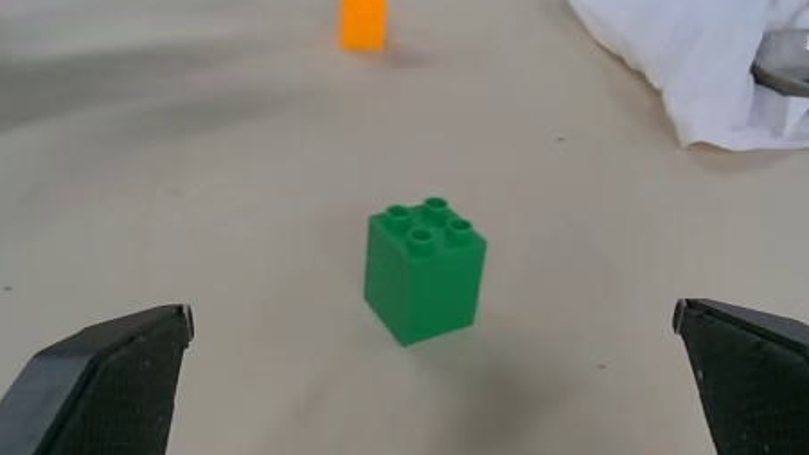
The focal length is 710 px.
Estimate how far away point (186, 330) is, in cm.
9.7
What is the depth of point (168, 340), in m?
0.091
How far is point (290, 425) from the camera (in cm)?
22.1
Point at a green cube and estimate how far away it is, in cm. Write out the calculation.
Pixel: (425, 250)
Endpoints: (367, 268), (480, 276)
Apparent size = √((480 - 367)² + (276 - 268)²) = 113 px
Real size ≈ 4.1 cm
Depth = focal length × real size / apparent size = 710 × 4.1 / 113 = 25.8 cm
